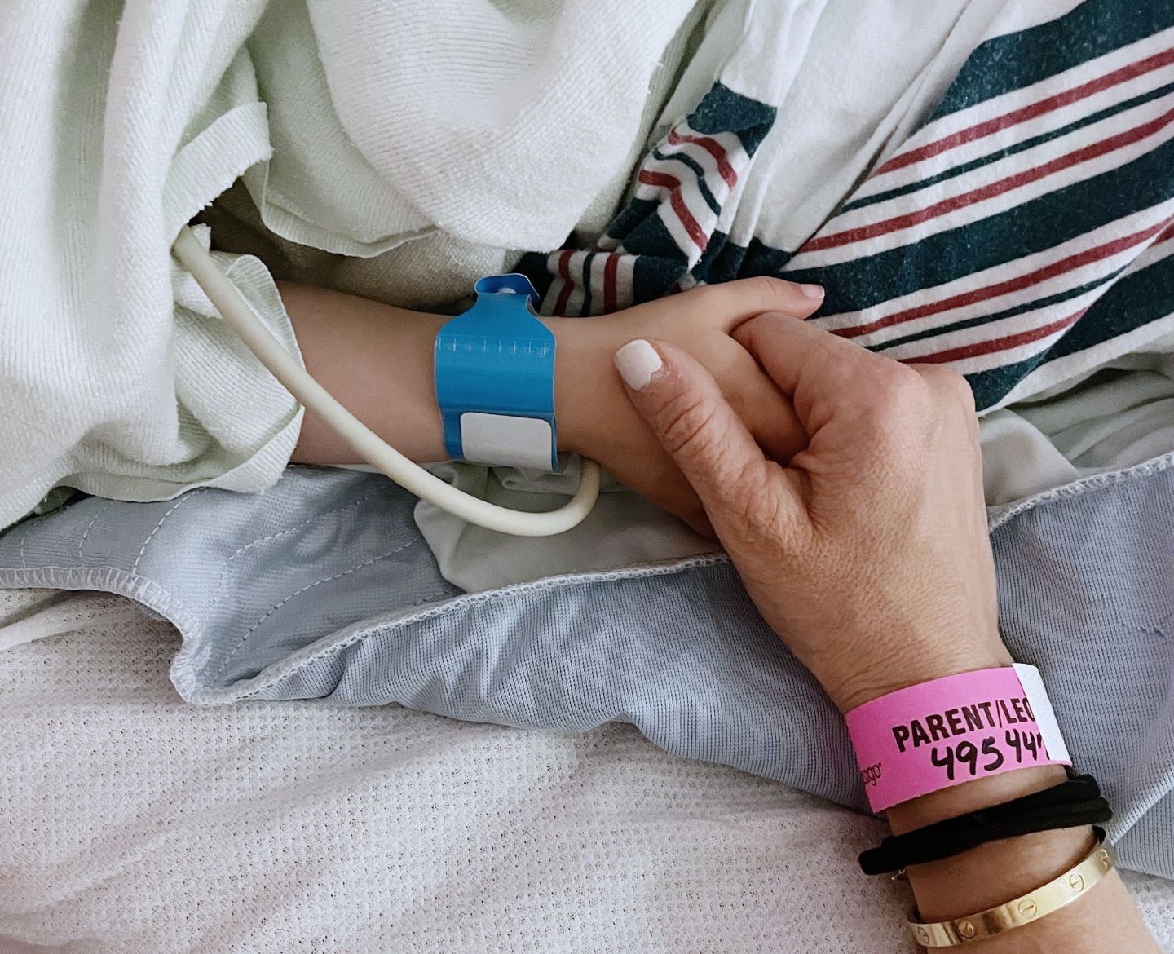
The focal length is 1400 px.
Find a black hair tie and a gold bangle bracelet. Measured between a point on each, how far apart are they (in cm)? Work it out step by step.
Black hair tie: at (992, 825), depth ≈ 35.8 cm
Gold bangle bracelet: at (1017, 906), depth ≈ 35.7 cm
Difference across the image ≈ 2.1 cm
Depth difference = 35.8 - 35.7 = 0.1 cm
Straight-line distance = √(difference across the image² + depth difference²) = √(2.1² + 0.1²) = 2.1 cm
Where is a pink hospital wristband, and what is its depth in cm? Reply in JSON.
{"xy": [955, 733], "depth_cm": 36.8}
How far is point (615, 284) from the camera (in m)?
0.423
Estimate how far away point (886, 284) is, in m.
0.406
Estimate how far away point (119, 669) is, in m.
0.407
